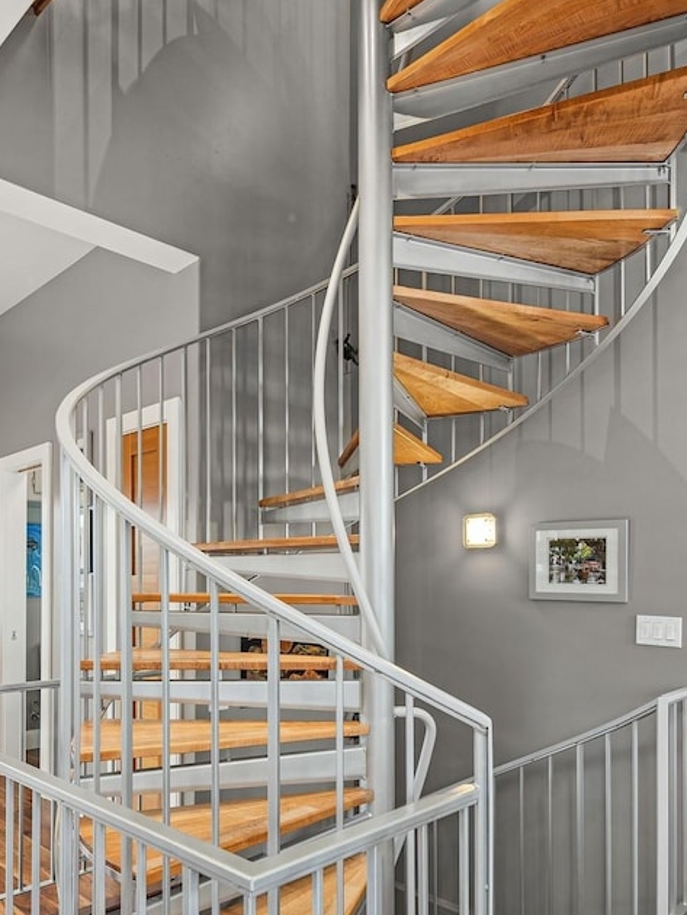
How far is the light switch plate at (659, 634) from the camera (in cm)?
341.2
